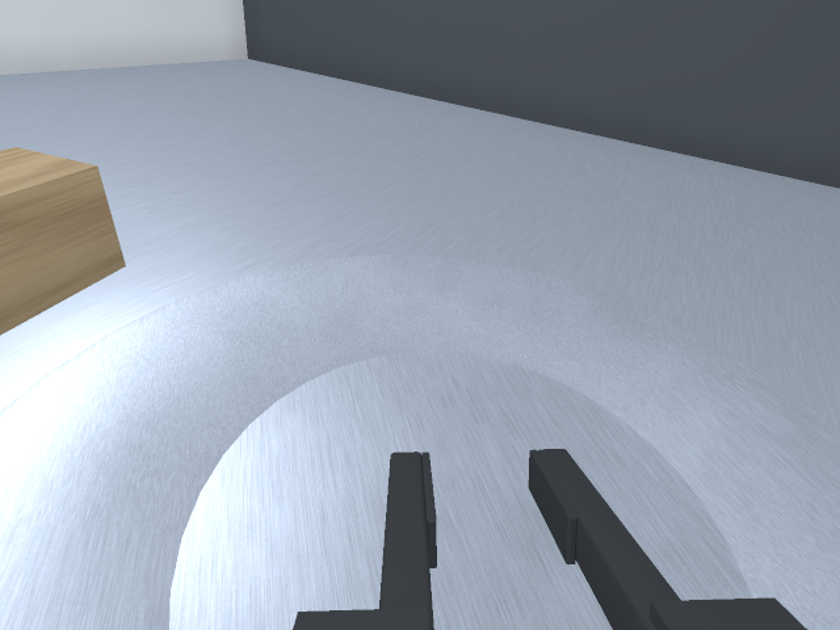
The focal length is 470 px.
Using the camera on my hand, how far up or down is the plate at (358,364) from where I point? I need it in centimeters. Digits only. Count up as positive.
1.6
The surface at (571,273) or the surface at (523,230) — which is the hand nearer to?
surface at (571,273)
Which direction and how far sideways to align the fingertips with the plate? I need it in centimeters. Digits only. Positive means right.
-3.6
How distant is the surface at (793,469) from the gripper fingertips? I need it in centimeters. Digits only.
9.3
